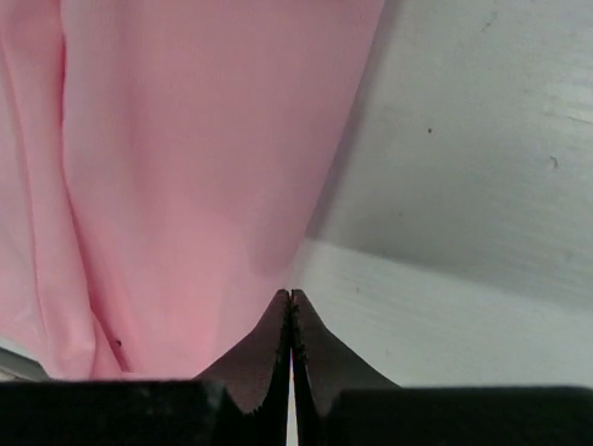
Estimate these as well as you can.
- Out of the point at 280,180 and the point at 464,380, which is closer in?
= point at 280,180
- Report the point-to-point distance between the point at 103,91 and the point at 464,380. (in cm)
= 16.8
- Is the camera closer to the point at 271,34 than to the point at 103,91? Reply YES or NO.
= YES.
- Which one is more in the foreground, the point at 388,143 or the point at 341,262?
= point at 388,143
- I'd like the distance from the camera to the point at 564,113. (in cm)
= 12.4
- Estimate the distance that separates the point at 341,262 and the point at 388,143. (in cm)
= 4.9
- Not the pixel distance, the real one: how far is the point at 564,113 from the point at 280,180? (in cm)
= 8.4
